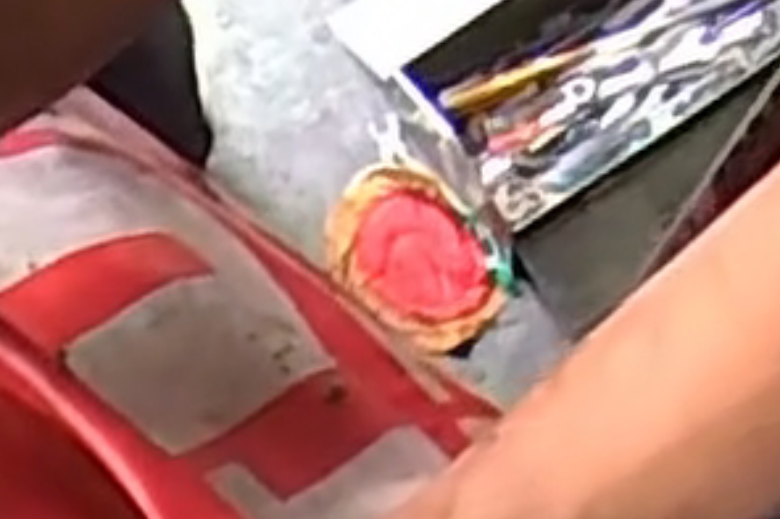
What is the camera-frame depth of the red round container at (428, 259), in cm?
183.4
